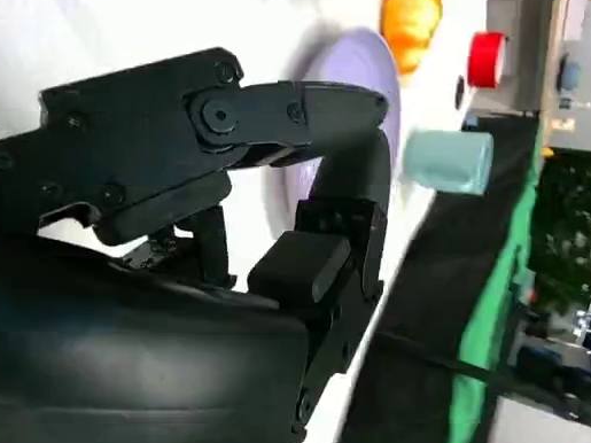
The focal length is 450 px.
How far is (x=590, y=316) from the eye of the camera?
14.460 feet

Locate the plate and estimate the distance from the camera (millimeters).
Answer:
(358, 57), 385 millimeters

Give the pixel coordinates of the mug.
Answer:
[446,161]

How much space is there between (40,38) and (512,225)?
1022mm

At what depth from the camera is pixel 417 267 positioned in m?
1.007

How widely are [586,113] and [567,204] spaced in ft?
6.753

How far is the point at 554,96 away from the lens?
2109mm

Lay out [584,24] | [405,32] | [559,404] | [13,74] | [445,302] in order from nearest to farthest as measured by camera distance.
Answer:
[13,74] < [405,32] < [559,404] < [445,302] < [584,24]

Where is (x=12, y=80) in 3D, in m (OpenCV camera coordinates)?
(-0.106, -0.053, 0.172)

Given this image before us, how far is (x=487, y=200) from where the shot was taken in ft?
3.454

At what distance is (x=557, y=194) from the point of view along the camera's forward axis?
13.293ft

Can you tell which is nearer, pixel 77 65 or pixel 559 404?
pixel 77 65

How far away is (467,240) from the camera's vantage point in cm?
100.5

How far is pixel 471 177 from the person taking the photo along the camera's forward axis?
52.4 cm

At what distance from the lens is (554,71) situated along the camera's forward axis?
1.910 metres

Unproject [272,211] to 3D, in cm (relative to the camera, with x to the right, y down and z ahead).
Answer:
(-1.7, -0.7, 33.9)

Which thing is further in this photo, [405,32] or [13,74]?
[405,32]

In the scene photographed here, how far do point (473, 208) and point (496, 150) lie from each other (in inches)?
7.25

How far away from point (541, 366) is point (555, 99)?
1.935 m
